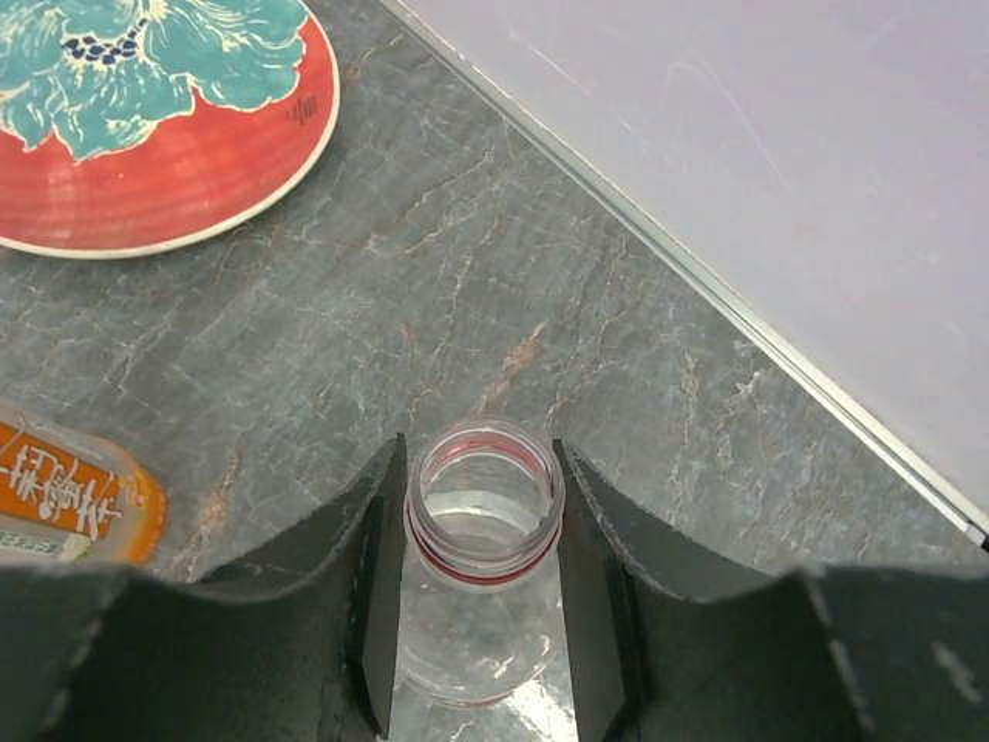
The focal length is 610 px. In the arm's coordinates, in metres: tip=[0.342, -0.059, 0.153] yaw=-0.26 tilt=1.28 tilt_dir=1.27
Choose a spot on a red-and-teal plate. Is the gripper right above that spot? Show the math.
Red-and-teal plate: at (139, 108)
Where the gripper would land: (477, 473)
Gap right in the image ≈ -0.176 m
Gap up in the image ≈ 0.226 m
Image right, in the arm's axes = (cos(yaw), sin(yaw)) = (cos(-0.26), sin(-0.26)) = (0.966, -0.257)
Image up, in the arm's axes = (-sin(yaw), cos(yaw)) = (0.257, 0.966)
Move = gap right * image right + gap up * image up = -0.176 * (0.966, -0.257) + 0.226 * (0.257, 0.966) = (-0.112, 0.264) m
Target = tip + move = (0.342, -0.059) + (-0.112, 0.264) = (0.230, 0.205) m
Distance to move = sqrt((-0.112)^2 + 0.264^2) = 0.287 m
Lined up (within 0.02 m)? 0.287 >= 0.02, so no
